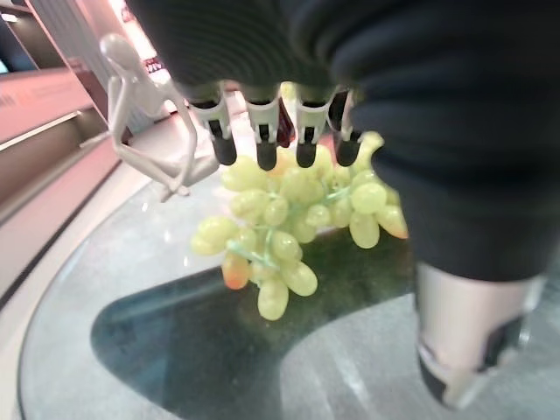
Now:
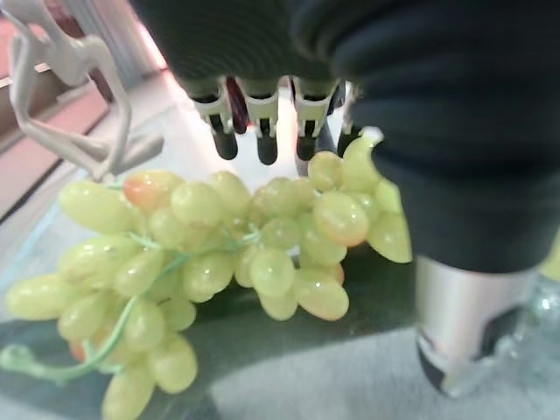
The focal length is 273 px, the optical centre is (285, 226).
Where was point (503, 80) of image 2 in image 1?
on the gripper
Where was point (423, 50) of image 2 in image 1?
on the gripper
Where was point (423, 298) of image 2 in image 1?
on the gripper
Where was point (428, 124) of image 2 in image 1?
on the gripper
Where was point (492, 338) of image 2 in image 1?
on the gripper
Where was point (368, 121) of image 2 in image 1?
on the gripper
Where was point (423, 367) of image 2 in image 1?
on the gripper
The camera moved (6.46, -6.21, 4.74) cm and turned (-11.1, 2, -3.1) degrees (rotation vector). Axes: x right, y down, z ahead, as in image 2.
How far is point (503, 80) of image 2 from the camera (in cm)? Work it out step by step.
Same point in image 1: it moves with the camera, so can't triangulate
Depth by eye: about 3.8 cm
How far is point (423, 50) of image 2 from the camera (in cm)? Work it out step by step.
Same point in image 1: it moves with the camera, so can't triangulate
Depth by eye: about 4.2 cm
